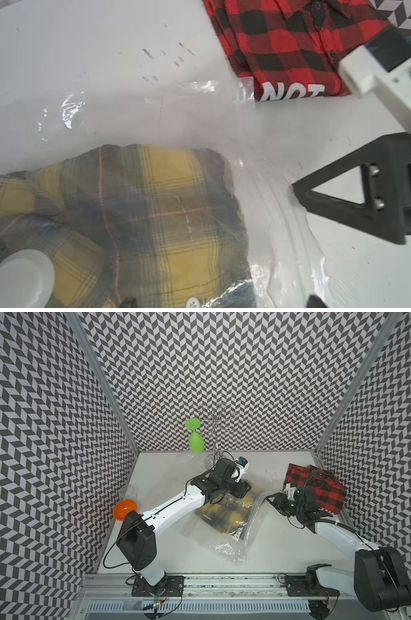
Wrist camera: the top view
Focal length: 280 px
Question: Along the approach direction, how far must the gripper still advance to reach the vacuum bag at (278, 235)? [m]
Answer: About 0.183 m.

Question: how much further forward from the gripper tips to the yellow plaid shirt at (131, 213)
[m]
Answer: About 0.122 m.

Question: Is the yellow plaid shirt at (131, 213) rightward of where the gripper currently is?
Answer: No.

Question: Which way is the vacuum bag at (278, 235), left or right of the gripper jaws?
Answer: Right.

